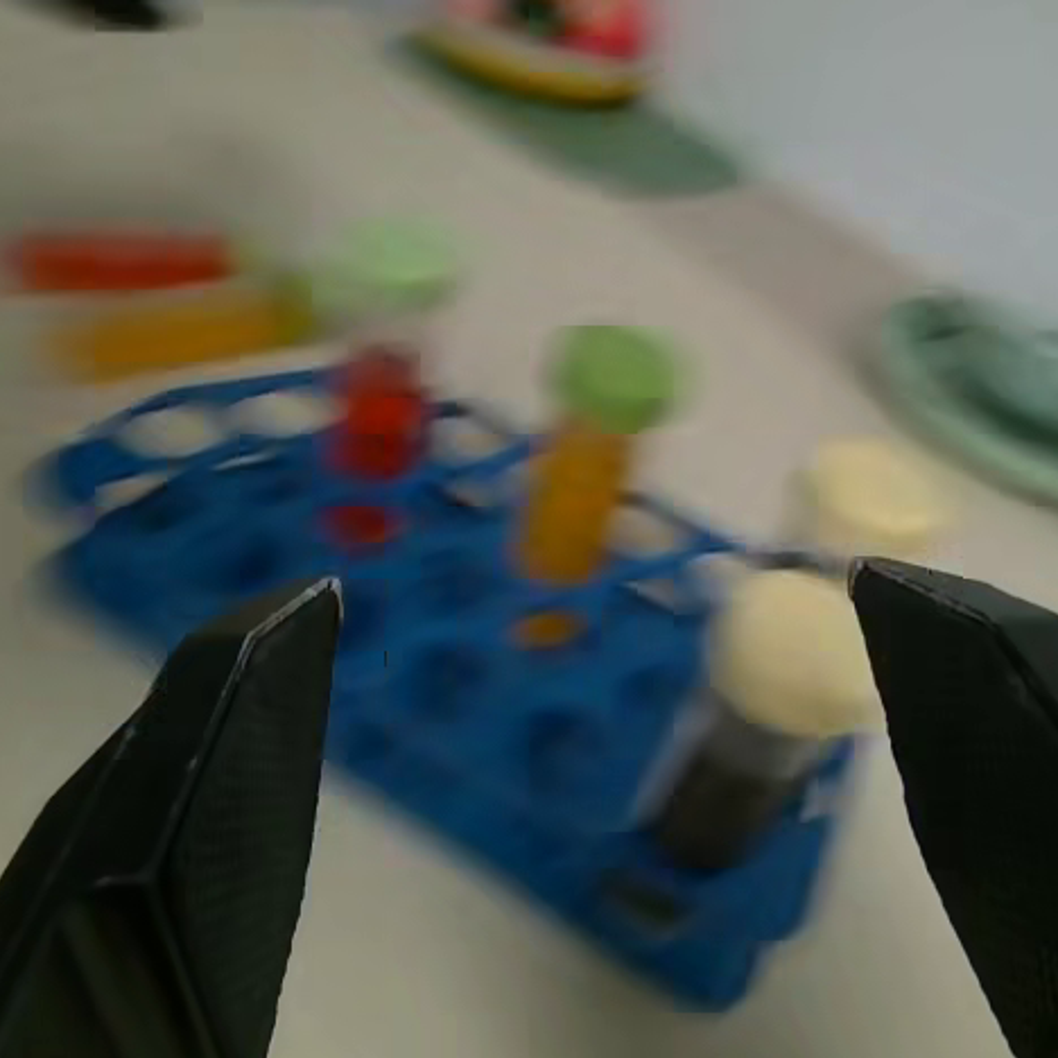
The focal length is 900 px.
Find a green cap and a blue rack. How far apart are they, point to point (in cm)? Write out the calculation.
Green cap: pixel (616, 374), depth ~ 21.9 cm
Blue rack: pixel (516, 751), depth ~ 22.4 cm
Gap across the image ~ 9.6 cm
Depth gap = 22.4 - 21.9 = 0.5 cm
Total distance = sqrt(gap across the image**2 + depth gap**2) = sqrt(9.6**2 + 0.5**2) = 9.6 cm
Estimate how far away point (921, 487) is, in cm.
21.1
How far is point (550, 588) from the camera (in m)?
0.263
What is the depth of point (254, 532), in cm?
25.4
